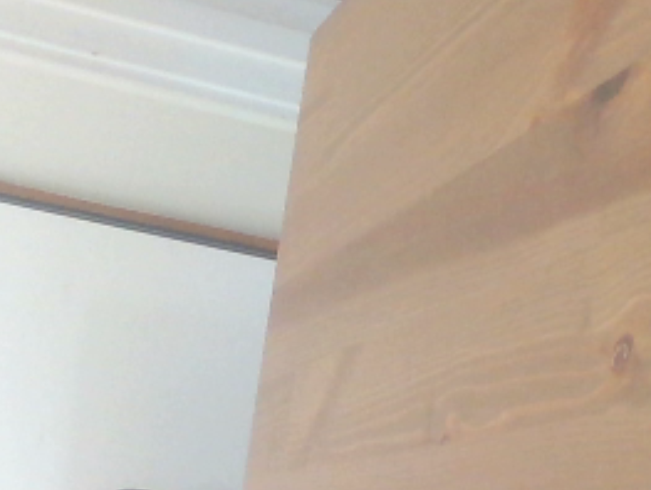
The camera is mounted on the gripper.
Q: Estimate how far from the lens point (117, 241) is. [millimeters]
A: about 2372 mm
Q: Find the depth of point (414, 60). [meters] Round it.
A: about 0.58 m
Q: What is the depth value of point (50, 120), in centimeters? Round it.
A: about 239 cm
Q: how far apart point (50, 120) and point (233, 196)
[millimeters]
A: about 312 mm
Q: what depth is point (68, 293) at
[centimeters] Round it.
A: about 233 cm
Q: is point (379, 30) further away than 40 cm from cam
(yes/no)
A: yes
